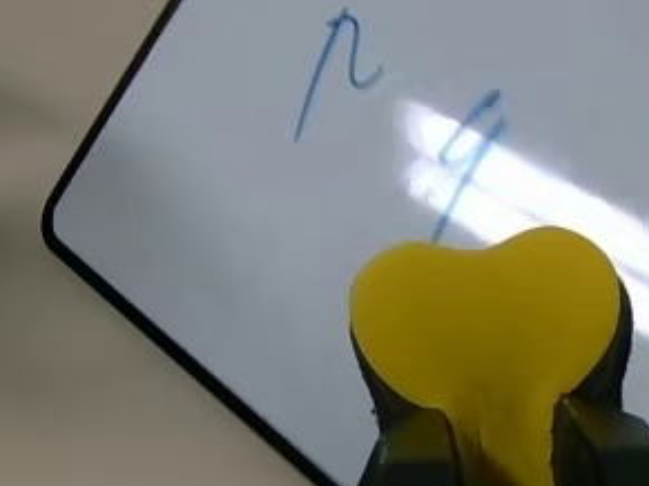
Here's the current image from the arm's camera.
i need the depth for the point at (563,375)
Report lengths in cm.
Looks like 9.7 cm.
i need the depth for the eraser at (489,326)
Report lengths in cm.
Looks like 10.1 cm.
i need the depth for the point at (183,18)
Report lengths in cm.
Looks like 26.3 cm.
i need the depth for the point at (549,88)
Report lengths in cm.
Looks like 20.1 cm.
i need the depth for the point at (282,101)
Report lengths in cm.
Looks like 23.8 cm.
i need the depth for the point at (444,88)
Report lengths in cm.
Looks like 21.5 cm.
